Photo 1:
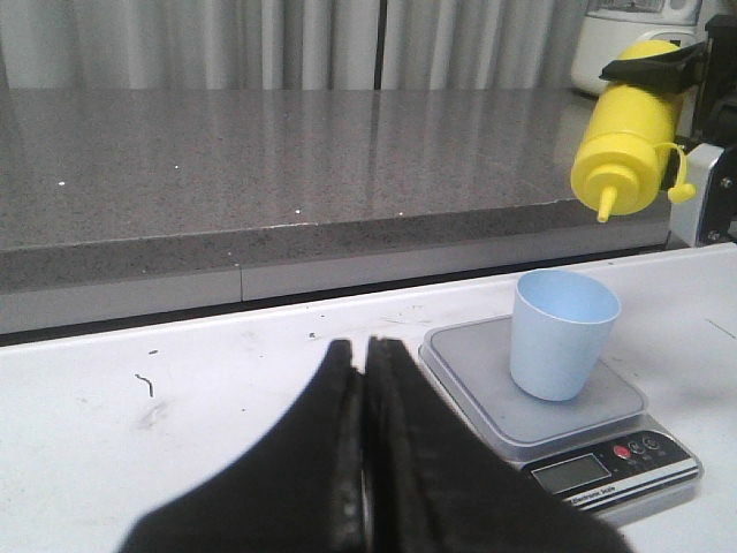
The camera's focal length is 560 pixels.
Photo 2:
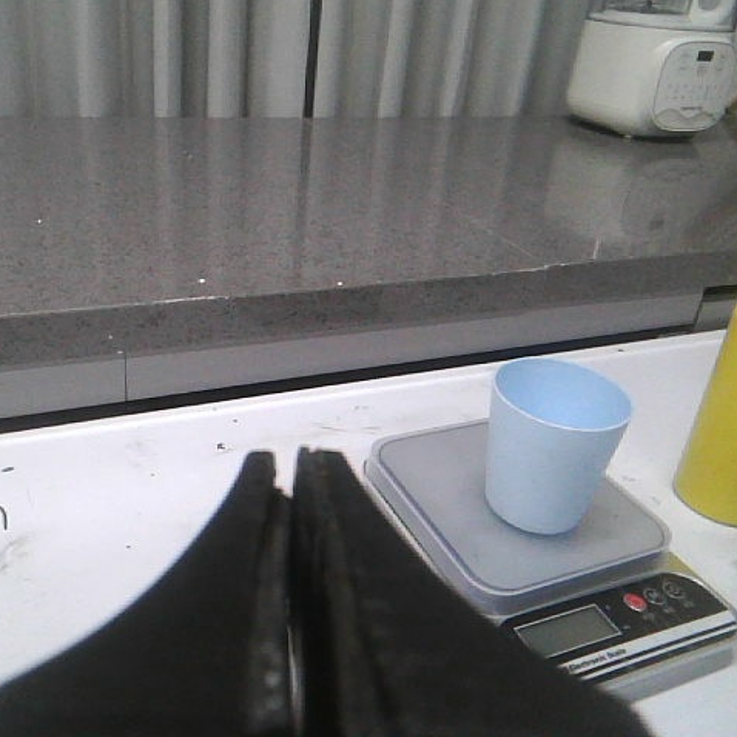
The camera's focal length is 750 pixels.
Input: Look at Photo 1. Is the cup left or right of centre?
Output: right
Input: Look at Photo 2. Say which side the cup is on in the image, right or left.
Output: right
